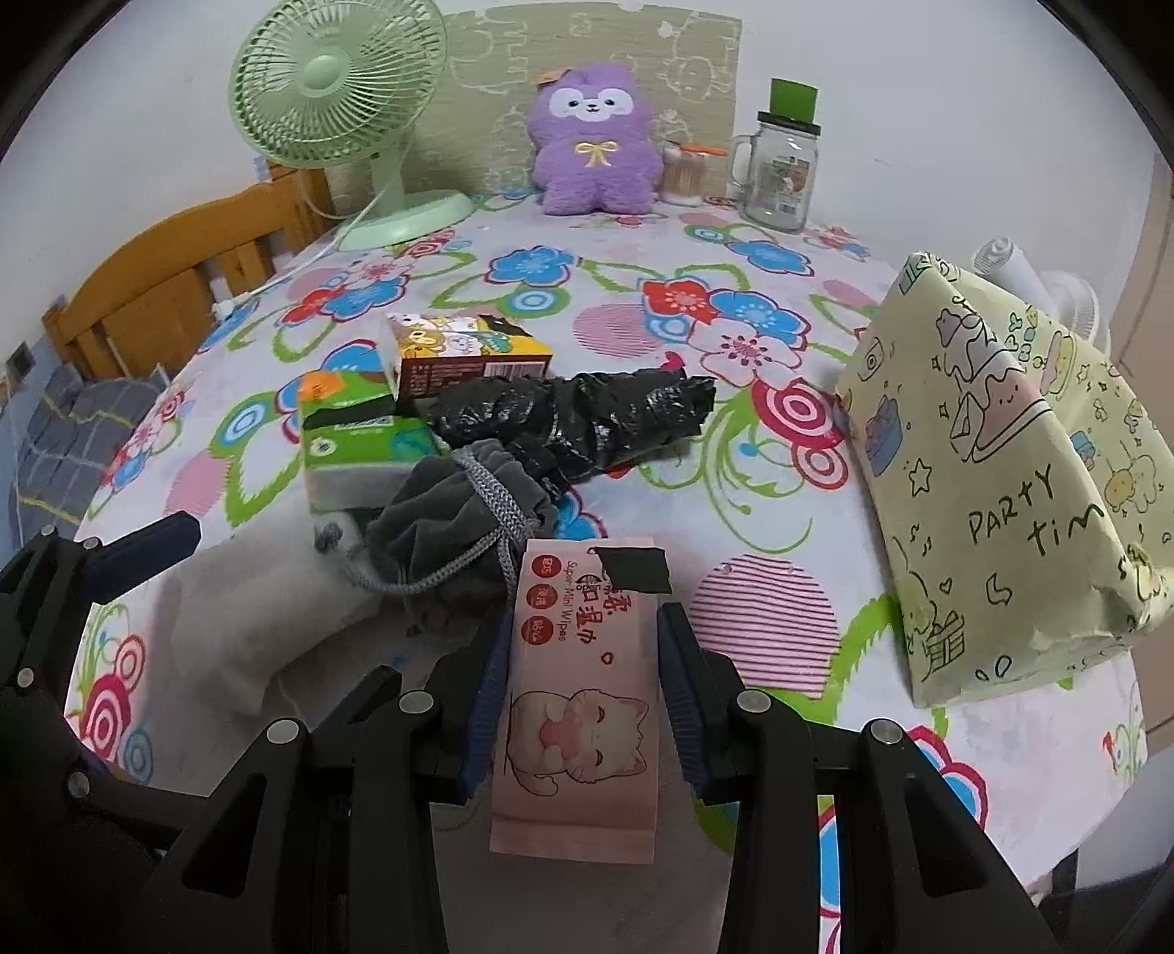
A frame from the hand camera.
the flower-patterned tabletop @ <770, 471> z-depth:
18.8 cm.
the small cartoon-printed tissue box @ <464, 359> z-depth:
17.6 cm.
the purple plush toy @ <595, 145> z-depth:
36.3 cm.
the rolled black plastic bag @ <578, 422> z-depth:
16.6 cm.
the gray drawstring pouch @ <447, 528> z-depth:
13.0 cm.
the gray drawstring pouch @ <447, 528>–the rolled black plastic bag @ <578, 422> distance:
6.5 cm.
